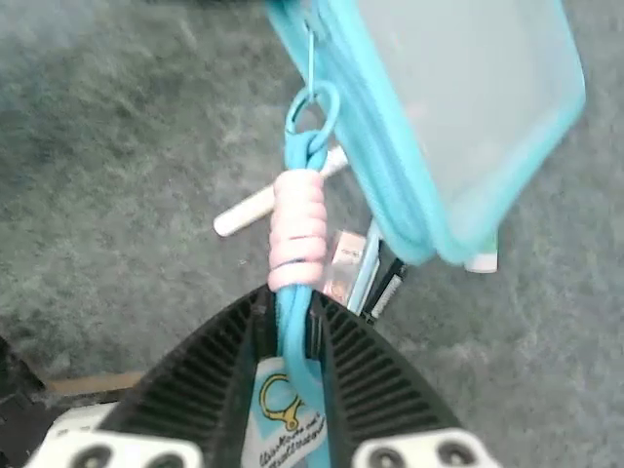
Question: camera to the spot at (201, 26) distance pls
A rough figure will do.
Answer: That's 25 cm.

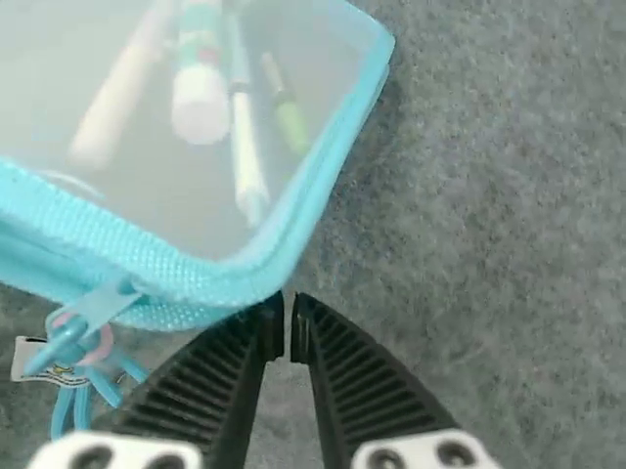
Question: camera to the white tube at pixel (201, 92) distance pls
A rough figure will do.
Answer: That's 18 cm.

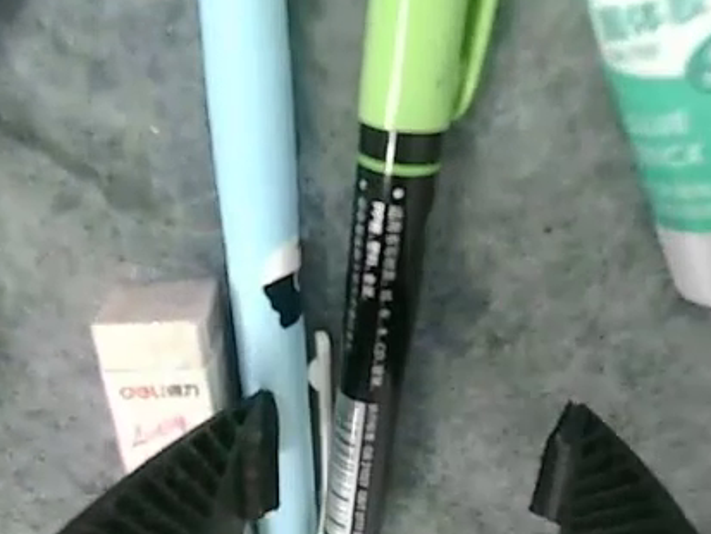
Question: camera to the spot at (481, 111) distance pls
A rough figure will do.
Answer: That's 11 cm.

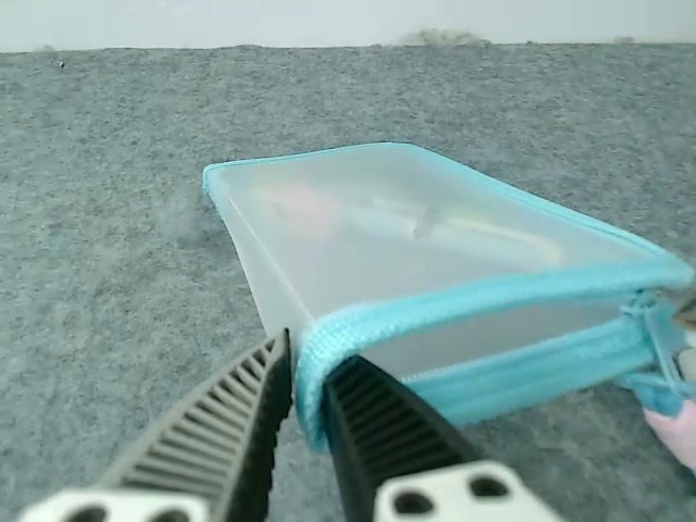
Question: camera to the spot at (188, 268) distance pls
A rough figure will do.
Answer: That's 25 cm.

